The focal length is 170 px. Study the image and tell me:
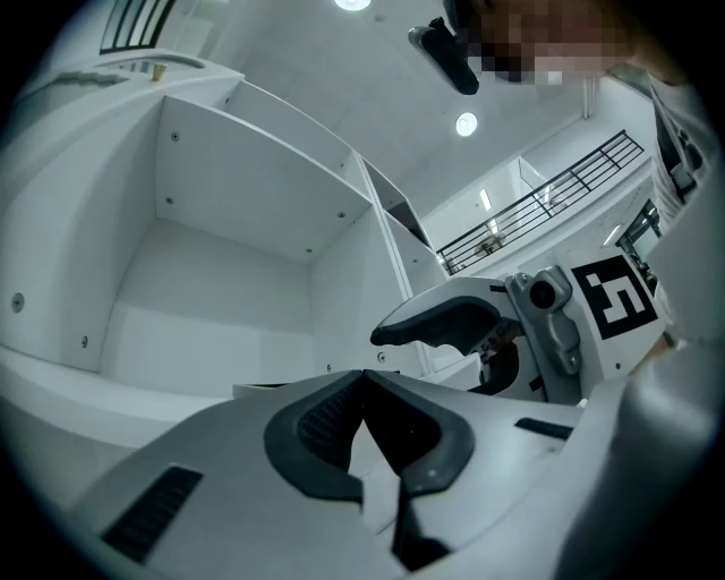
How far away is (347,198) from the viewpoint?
297mm

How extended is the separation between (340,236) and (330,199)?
0.093 meters

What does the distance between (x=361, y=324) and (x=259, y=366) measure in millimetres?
201

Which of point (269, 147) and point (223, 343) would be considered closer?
point (269, 147)

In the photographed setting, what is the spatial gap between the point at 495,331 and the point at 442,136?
16.328 feet

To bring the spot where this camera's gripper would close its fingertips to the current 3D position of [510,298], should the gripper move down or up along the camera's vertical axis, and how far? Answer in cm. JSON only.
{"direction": "up", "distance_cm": 4.6}

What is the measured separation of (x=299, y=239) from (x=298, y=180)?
5.54 inches

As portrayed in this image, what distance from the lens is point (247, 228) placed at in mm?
302

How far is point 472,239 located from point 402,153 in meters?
2.675

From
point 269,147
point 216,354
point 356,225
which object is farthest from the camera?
point 356,225

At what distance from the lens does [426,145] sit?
10.667ft

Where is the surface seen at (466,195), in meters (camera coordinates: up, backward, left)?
(2.662, -4.086, -2.920)

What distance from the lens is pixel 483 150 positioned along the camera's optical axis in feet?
10.206

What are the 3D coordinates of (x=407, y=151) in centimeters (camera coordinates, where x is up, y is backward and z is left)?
(328.0, -336.3, -104.5)

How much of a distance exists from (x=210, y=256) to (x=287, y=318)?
0.672 feet

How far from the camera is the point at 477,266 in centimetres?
326.6

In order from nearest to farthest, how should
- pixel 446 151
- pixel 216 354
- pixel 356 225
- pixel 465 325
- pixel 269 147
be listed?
pixel 465 325, pixel 269 147, pixel 216 354, pixel 356 225, pixel 446 151

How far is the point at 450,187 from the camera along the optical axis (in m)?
3.993

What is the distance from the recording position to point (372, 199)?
0.328 meters

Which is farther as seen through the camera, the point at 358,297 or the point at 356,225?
the point at 356,225

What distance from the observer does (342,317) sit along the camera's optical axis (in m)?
0.309

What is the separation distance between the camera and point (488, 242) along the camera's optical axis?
11.536ft

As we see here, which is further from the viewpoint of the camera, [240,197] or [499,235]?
[499,235]

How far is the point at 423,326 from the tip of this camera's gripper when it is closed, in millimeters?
47

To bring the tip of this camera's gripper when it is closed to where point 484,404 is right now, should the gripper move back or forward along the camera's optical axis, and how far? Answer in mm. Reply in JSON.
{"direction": "back", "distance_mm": 60}

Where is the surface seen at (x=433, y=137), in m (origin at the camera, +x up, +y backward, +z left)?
(3.563, -3.081, -1.645)

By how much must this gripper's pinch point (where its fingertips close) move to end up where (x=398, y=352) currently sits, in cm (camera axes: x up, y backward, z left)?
(-3.1, -10.5, -3.8)
